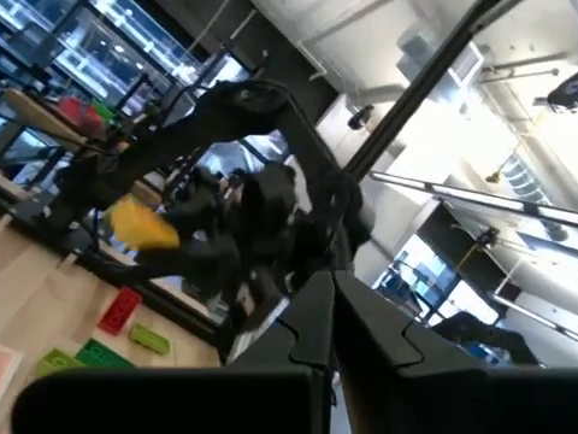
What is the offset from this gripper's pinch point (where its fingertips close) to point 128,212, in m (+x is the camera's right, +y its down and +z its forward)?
(-0.154, -0.024, 0.236)

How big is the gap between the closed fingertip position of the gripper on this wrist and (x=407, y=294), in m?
4.700

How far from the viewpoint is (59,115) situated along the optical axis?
6.186ft

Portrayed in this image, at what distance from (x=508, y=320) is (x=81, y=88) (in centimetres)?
552.1

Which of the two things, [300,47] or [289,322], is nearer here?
[289,322]

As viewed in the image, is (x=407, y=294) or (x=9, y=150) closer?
(x=9, y=150)

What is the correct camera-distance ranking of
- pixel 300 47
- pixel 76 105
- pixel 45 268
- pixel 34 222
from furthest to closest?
pixel 300 47 → pixel 76 105 → pixel 34 222 → pixel 45 268

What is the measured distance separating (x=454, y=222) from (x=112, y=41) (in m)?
4.184

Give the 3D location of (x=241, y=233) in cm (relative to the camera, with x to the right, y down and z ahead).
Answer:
(-4.6, 1.6, 38.1)

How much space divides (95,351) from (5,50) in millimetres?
4112

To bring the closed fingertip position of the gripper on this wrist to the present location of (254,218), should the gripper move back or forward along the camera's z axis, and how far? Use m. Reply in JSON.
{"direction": "forward", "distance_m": 0.272}

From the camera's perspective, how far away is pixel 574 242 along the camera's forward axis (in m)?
3.349

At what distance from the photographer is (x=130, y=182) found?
0.637m

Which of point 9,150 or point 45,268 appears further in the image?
point 9,150

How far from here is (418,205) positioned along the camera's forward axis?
4.504m

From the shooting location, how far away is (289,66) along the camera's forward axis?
4461mm

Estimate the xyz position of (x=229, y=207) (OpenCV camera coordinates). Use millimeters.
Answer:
(-60, -9, 398)

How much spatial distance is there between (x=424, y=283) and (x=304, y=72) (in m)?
2.836

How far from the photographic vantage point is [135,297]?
0.578 m

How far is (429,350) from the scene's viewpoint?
0.062m

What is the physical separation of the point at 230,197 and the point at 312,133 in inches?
5.74

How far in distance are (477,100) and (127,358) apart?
3068 millimetres

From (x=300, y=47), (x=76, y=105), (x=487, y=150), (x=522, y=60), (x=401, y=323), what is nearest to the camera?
(x=401, y=323)

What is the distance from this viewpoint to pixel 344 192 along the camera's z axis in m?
0.406

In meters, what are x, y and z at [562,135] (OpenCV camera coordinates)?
(2.043, -0.607, 2.831)

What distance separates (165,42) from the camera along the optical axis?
395.9 cm

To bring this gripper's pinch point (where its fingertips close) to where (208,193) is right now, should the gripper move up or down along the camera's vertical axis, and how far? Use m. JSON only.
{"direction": "up", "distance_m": 0.044}
